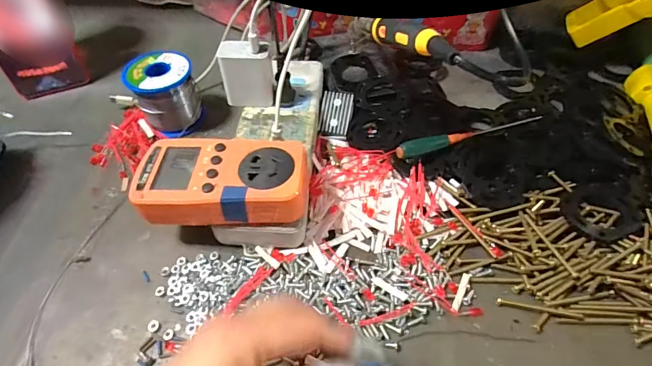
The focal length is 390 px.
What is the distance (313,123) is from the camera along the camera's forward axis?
0.378 meters

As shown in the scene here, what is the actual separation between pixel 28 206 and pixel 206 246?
17.8 centimetres

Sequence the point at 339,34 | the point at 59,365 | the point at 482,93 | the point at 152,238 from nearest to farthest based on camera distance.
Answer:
the point at 59,365 < the point at 152,238 < the point at 482,93 < the point at 339,34

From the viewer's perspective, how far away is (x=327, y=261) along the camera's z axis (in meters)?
0.309

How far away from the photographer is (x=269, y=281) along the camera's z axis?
0.300 m

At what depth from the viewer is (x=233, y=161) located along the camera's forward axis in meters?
0.299

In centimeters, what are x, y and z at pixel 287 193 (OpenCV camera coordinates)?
(-2.7, 0.7, 27.9)

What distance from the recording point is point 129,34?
21.52 inches

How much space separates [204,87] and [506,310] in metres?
0.378

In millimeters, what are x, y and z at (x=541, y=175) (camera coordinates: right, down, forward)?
(198, -7, 358)

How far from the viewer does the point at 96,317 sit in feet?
0.953

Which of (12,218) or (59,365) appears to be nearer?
(59,365)

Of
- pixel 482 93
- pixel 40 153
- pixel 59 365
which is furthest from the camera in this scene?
pixel 482 93

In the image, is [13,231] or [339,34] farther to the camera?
[339,34]

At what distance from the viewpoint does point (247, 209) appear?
0.283 metres

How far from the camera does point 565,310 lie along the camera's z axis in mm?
285

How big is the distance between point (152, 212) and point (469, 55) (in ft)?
1.364

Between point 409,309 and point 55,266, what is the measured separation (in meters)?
0.282

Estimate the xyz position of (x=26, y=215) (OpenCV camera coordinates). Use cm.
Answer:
(-26.8, 2.9, 34.9)

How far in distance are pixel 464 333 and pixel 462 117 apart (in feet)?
0.749

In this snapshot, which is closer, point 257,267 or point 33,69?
point 257,267

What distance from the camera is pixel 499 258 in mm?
310

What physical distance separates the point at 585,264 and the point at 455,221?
0.099m
